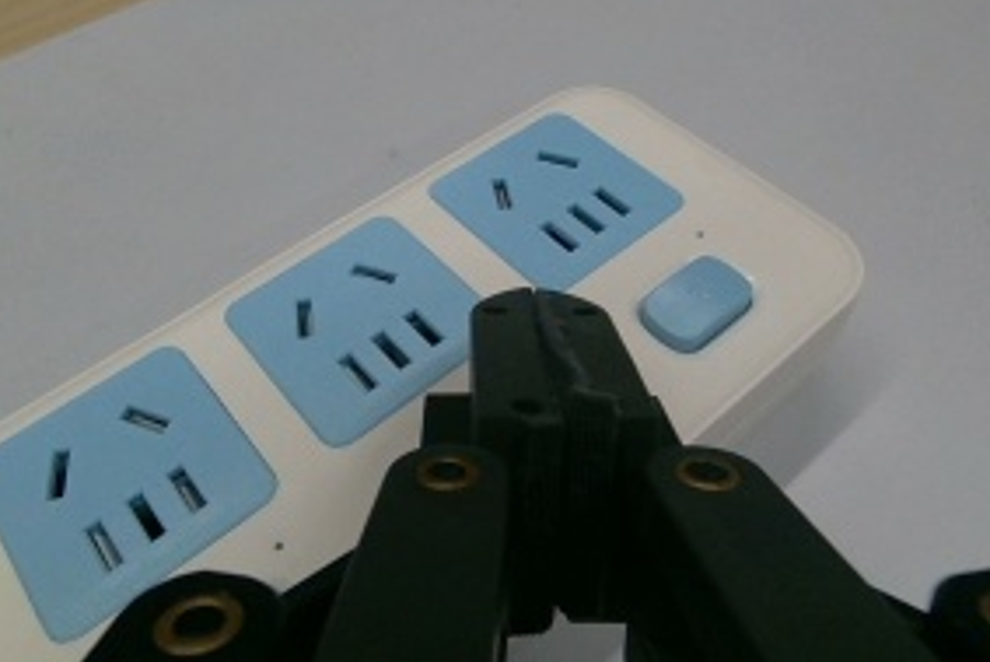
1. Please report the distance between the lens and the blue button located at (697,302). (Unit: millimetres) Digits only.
119
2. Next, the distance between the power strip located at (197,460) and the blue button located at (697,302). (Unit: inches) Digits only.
3.1
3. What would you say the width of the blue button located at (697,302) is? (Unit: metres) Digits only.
0.012
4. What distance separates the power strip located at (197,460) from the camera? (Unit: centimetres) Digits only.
10.8
